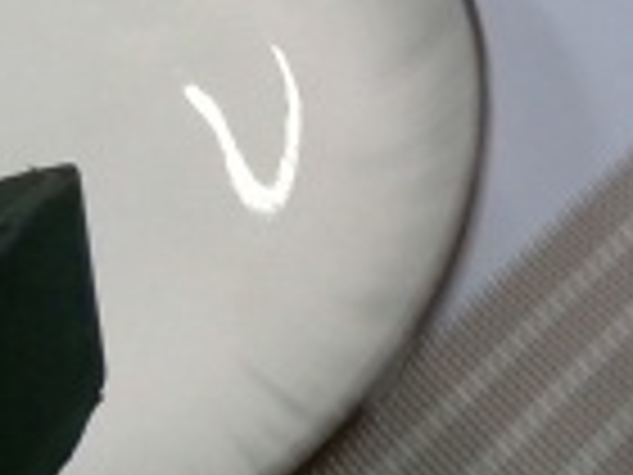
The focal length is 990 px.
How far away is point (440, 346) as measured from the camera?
0.647 ft

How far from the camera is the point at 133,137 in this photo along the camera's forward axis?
213 millimetres

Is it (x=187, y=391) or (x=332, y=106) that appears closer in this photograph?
(x=187, y=391)

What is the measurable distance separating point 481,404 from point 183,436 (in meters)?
0.06

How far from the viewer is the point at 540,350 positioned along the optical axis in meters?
0.19

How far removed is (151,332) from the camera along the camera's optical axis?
0.19 meters

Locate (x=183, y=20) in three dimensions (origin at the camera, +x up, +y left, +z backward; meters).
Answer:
(0.048, 0.029, -0.222)

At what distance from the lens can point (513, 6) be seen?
0.759 ft

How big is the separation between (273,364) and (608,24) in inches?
4.52

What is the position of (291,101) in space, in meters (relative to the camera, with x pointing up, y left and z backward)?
(0.029, 0.005, -0.209)

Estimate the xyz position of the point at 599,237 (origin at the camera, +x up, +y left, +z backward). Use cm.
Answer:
(0.0, -6.0, -20.3)

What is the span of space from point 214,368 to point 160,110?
0.196 ft

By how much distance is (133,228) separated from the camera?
0.20m

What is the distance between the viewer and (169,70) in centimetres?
21.8

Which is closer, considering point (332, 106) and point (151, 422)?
point (151, 422)

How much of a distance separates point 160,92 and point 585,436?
0.11 meters

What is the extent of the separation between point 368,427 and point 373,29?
8.1 centimetres

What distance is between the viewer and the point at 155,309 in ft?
0.64

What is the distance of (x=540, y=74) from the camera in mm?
222

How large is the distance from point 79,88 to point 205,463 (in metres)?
0.09
